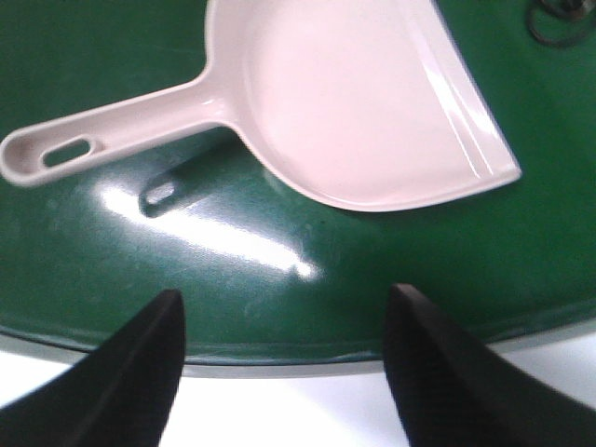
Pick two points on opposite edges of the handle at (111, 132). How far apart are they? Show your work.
Real size ≈ 3.0 cm
Endpoints: (104, 106), (119, 158)
Size in the image = √((119 − 104)² + (158 − 106)²) = 54 px
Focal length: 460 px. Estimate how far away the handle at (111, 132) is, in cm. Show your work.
Depth = focal length × real size ÷ size in the image = 460 × 3.0 ÷ 54 = 25.6 cm
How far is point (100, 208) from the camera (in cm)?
34.2
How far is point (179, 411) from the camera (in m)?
0.306
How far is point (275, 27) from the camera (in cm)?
34.3
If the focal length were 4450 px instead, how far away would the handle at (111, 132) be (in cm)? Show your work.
Depth = focal length × real size ÷ size in the image = 4450 × 3.0 ÷ 54 = 247.2 cm
